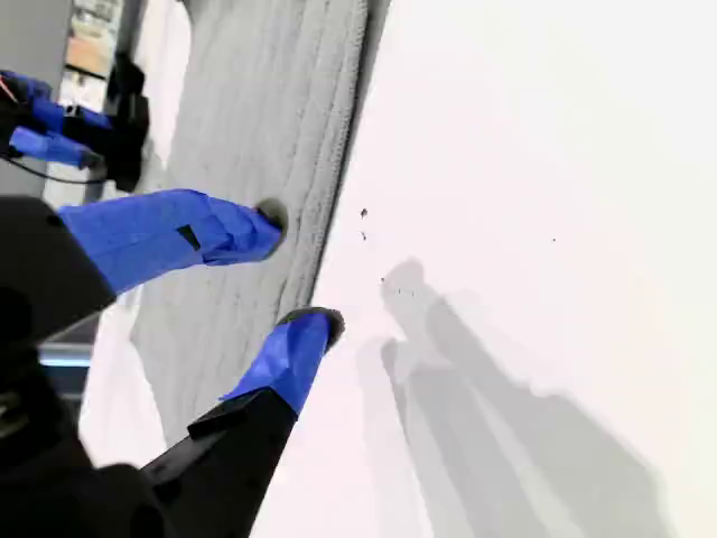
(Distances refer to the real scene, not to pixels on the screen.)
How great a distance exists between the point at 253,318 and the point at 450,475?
13.0cm

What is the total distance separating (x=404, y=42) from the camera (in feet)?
0.539

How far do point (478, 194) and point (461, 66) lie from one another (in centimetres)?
3.9

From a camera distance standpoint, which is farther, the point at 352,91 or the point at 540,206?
the point at 352,91

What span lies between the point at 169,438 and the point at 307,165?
19.7 centimetres

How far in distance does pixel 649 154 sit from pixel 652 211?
11mm

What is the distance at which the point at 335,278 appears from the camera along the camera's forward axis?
185 mm

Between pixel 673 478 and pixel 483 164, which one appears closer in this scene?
pixel 673 478

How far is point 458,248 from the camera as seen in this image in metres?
0.137

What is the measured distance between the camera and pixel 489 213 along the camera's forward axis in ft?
0.425

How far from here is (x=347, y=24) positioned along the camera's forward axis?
191 millimetres

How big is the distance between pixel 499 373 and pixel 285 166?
143 millimetres

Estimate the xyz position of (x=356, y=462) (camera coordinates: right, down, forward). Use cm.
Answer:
(-0.2, 6.1, 16.0)

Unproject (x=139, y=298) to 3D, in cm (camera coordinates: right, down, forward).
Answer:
(-18.2, 2.5, 41.5)

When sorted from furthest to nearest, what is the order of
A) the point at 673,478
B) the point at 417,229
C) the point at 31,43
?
the point at 31,43
the point at 417,229
the point at 673,478

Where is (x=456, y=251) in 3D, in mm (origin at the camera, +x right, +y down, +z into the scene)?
(25, -5, 137)

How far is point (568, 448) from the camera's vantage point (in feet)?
0.343

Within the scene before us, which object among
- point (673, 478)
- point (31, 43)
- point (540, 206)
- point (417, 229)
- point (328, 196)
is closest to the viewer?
point (673, 478)

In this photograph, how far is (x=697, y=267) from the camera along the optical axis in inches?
3.53

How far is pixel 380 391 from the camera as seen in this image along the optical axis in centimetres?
15.6

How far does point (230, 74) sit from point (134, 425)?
0.256 meters

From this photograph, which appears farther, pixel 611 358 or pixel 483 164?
pixel 483 164

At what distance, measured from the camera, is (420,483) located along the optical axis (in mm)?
137
